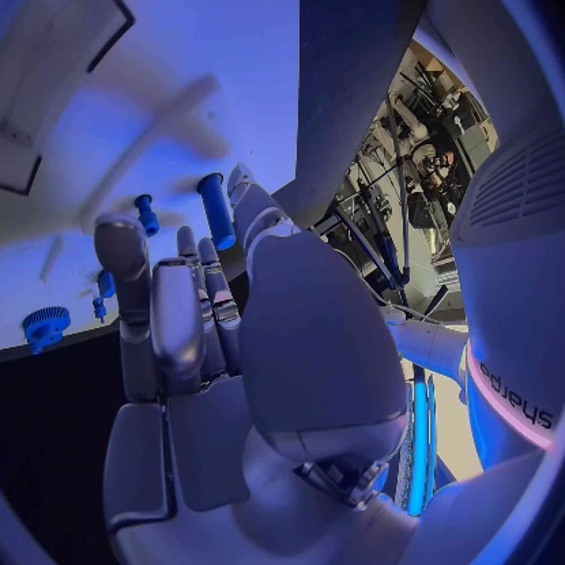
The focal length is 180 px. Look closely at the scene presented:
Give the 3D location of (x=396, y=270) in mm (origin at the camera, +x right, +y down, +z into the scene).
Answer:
(456, -32, 661)

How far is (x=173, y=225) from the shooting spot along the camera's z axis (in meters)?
0.140

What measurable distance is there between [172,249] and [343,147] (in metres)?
0.247

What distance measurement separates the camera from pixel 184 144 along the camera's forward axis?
0.081 meters

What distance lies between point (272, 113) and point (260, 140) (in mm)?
22

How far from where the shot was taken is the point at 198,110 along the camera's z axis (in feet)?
0.230

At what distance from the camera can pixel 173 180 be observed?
3.81 inches

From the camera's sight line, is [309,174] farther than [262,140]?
Yes

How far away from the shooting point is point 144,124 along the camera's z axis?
0.187 feet

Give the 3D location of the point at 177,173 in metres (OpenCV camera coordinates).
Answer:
(-0.065, -0.055, 0.095)

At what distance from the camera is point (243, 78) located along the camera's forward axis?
70mm

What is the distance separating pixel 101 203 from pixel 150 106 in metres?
0.057

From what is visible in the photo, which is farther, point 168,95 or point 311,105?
point 311,105

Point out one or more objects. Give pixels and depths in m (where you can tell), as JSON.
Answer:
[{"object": "board", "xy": [143, 64]}, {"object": "small blue peg", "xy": [144, 211], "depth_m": 0.088}, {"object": "gear", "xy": [46, 327]}]

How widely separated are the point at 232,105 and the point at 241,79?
14 millimetres

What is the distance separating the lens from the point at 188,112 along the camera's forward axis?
2.63 inches

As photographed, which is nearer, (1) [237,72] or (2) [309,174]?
(1) [237,72]

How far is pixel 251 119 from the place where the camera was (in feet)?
0.323
